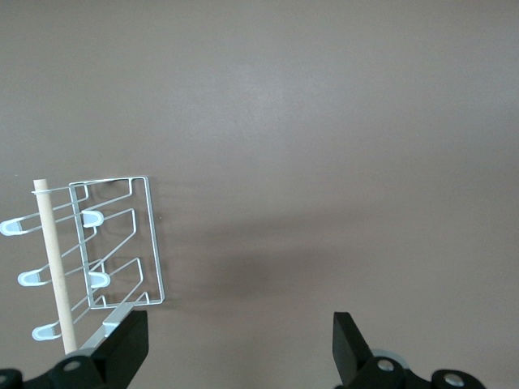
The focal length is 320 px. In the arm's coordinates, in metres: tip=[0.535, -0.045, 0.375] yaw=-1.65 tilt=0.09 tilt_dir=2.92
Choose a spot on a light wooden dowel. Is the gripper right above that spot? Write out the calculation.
Light wooden dowel: pixel (40, 184)
Going straight down, the gripper lands at: (258, 196)
Offset right in the picture ≈ -0.251 m
Offset up in the picture ≈ 0.048 m
Picture right, in the arm's axes = (cos(yaw), sin(yaw)) = (cos(-1.65), sin(-1.65)) = (-0.079, -0.997)
Picture up, in the arm's axes = (-sin(yaw), cos(yaw)) = (0.997, -0.079)
Move = offset right × picture right + offset up × picture up = -0.251 × (-0.079, -0.997) + 0.048 × (0.997, -0.079) = (0.068, 0.246) m
New position = tip + move = (0.535, -0.045) + (0.068, 0.246) = (0.603, 0.201) m
Distance to move = √(0.068² + 0.246²) = 0.255 m
Lined up (within 0.02 m)? 0.255 ≥ 0.02, so no
